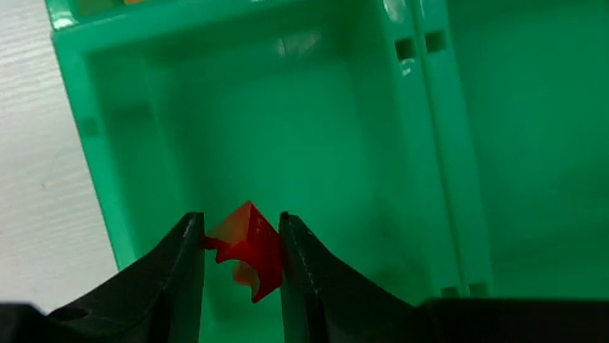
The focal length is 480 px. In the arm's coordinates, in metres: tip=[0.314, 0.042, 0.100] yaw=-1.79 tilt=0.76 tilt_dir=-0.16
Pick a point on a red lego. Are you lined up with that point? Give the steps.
Red lego: pixel (252, 255)
Where the gripper would land, going straight down: (241, 225)
Gap right in the image ≈ 0.004 m
Gap up in the image ≈ -0.004 m
Image right, in the arm's axes = (cos(yaw), sin(yaw)) = (cos(-1.79), sin(-1.79)) = (-0.217, -0.976)
Image up, in the arm's axes = (-sin(yaw), cos(yaw)) = (0.976, -0.217)
Move = gap right × image right + gap up × image up = 0.004 × (-0.217, -0.976) + (-0.004) × (0.976, -0.217) = (-0.005, -0.003) m
Goal = tip + move = (0.314, 0.042) + (-0.005, -0.003) = (0.309, 0.039) m
Distance to move = √((-0.005)² + (-0.003)²) = 0.006 m
Lined up (within 0.02 m)? 0.006 < 0.02, so yes
